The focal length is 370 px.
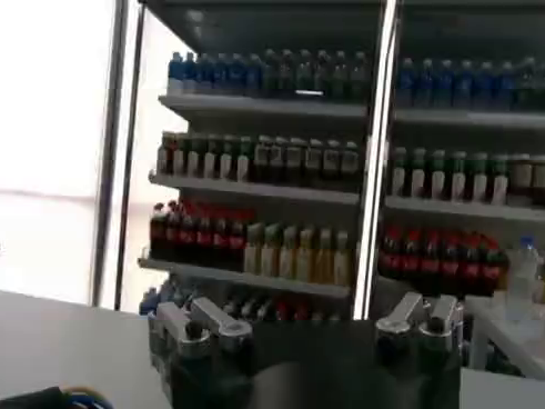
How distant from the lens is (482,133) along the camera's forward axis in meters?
1.428

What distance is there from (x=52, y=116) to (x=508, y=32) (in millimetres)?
2617

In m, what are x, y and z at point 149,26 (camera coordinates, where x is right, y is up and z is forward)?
(-0.752, 1.089, 2.304)

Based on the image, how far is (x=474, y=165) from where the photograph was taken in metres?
1.335

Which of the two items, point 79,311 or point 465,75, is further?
point 465,75

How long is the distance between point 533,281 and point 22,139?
9.681 ft

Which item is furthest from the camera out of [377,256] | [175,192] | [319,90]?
[175,192]

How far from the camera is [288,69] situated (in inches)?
59.70

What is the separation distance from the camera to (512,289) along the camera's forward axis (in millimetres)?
918

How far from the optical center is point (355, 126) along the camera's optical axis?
1.548 metres

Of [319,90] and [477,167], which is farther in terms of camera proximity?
[319,90]

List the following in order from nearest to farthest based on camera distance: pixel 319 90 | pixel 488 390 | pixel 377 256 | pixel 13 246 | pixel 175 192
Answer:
1. pixel 488 390
2. pixel 377 256
3. pixel 319 90
4. pixel 175 192
5. pixel 13 246

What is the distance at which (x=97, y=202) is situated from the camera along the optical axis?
7.758 feet

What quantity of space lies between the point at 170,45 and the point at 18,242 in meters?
1.673

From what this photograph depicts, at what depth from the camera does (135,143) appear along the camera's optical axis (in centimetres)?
232.3

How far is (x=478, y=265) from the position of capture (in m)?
1.292

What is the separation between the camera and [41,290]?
251.7 centimetres

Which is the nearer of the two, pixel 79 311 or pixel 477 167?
pixel 79 311

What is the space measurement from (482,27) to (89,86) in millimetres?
2254

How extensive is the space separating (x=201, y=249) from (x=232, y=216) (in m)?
0.190

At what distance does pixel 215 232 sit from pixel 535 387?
1184 millimetres

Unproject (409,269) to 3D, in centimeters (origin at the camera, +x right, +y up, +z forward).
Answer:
(51.3, -24.4, 134.7)

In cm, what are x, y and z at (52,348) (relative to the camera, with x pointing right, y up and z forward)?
(-34.3, -22.5, 58.6)
